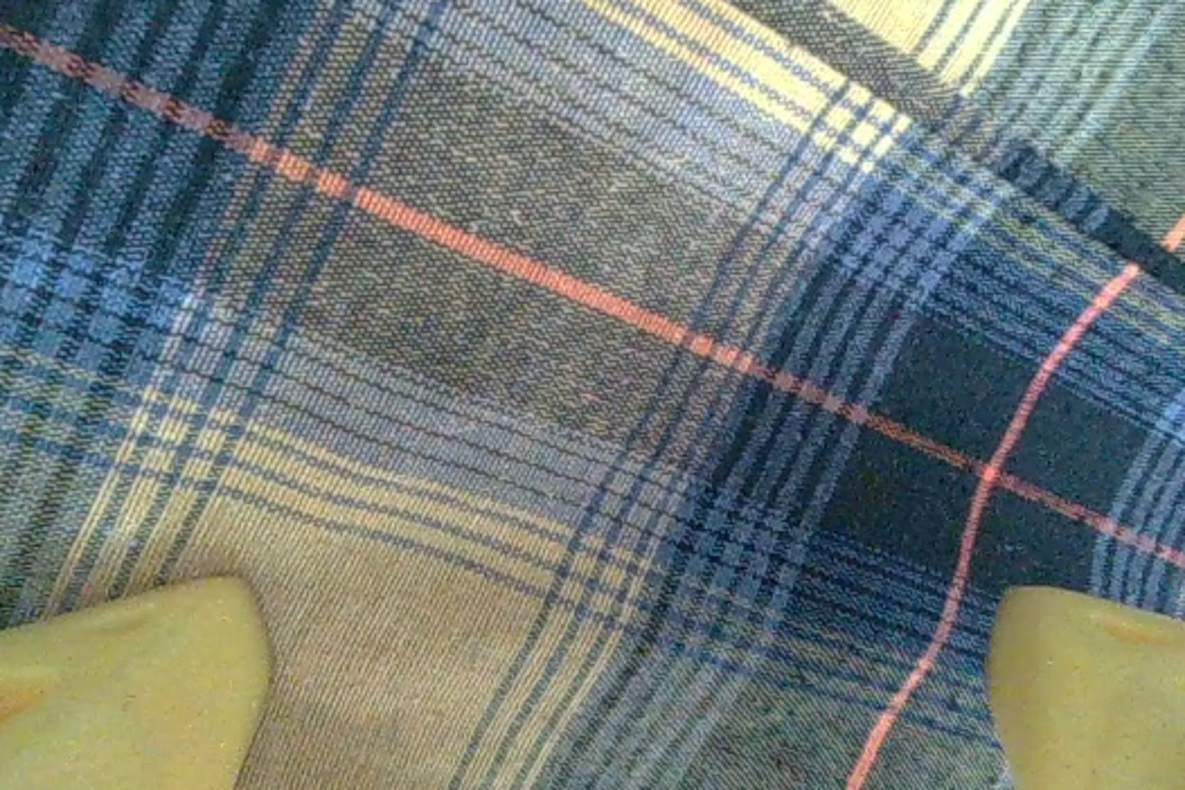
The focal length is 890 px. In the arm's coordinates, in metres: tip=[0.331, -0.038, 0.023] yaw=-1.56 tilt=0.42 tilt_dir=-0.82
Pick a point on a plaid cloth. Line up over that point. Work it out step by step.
Plaid cloth: pixel (654, 253)
Where the gripper would land: (600, 591)
Gap right in the picture: about 0.005 m
Gap up in the picture: about 0.039 m
Picture right, in the arm's axes = (cos(yaw), sin(yaw)) = (cos(-1.56), sin(-1.56)) = (0.011, -1.000)
Picture up, in the arm's axes = (-sin(yaw), cos(yaw)) = (1.000, 0.011)
Move = gap right * picture right + gap up * picture up = 0.005 * (0.011, -1.000) + 0.039 * (1.000, 0.011) = (0.039, -0.005) m
Target = tip + move = (0.331, -0.038) + (0.039, -0.005) = (0.370, -0.043) m
Distance to move = sqrt(0.039^2 + (-0.005)^2) = 0.039 m
Lined up already (within 0.02 m)? 0.039 >= 0.02, so no
